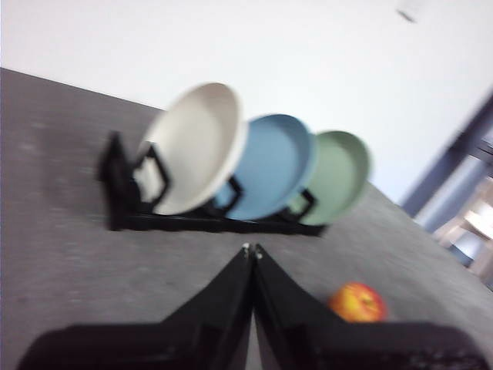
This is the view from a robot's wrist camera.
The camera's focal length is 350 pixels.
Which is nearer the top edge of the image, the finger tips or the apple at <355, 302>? the finger tips
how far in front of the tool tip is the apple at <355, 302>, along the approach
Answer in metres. 0.255 metres
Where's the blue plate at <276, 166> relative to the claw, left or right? right
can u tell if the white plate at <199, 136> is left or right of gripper left
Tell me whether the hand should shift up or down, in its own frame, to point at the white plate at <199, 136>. down
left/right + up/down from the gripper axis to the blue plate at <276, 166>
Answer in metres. 0.039 metres right; 0.096 metres down
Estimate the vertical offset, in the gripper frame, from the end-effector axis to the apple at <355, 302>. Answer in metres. 0.227 metres down
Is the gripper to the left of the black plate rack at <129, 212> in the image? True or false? false
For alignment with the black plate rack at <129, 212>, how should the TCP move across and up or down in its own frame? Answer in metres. 0.157 metres left; 0.117 metres down
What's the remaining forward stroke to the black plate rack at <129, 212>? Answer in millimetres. 292 millimetres
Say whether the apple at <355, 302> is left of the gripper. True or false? false
